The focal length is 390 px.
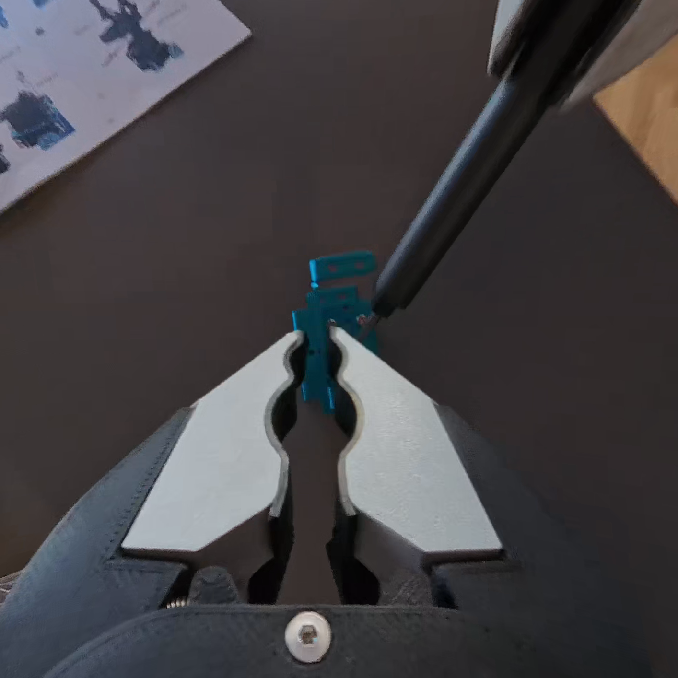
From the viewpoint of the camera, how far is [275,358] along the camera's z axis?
4.46 inches

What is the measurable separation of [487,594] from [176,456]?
0.206 feet

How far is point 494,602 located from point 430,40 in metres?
0.297

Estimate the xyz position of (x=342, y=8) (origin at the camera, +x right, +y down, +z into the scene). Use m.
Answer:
(0.001, -0.205, 0.260)

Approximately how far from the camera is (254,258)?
0.215 m

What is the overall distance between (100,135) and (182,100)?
0.176 ft

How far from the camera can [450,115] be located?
0.240 m

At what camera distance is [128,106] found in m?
0.240

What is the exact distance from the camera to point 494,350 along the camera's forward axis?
0.663 ft

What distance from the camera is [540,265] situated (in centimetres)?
21.5

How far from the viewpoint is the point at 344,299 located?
170mm

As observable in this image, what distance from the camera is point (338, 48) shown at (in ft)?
0.828

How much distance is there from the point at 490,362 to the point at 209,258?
6.30 inches

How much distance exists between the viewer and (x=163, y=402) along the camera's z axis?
19.3cm

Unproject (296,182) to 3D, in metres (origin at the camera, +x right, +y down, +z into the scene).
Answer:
(-0.026, -0.088, 0.228)

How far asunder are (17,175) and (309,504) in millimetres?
251

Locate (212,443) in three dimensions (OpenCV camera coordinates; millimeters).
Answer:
(-28, 24, 82)
